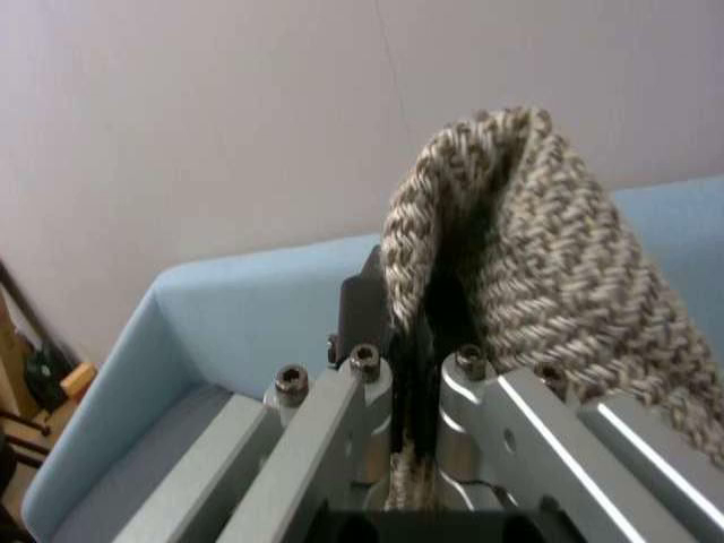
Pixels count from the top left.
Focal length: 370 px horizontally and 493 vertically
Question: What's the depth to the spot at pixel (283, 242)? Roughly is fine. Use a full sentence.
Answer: From where the picture was taken, the spot at pixel (283, 242) is about 45 in away.

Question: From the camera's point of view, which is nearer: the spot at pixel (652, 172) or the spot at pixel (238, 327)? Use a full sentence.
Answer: Out of the spot at pixel (652, 172) and the spot at pixel (238, 327), closest to the camera is the spot at pixel (652, 172).

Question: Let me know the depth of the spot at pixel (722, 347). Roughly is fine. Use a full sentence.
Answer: Relative to the camera, the spot at pixel (722, 347) sits at a depth of 19 in.

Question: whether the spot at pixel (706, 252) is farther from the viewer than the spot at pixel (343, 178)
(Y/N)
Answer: N

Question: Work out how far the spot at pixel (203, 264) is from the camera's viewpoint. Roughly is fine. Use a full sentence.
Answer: The spot at pixel (203, 264) has a depth from the camera of 54 in.

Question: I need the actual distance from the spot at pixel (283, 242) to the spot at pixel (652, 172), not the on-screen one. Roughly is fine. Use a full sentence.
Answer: Going straight from the spot at pixel (283, 242) to the spot at pixel (652, 172) covers 36 in.

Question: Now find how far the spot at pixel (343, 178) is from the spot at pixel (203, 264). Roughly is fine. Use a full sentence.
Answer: The estimated distance from the spot at pixel (343, 178) to the spot at pixel (203, 264) is 28 in.

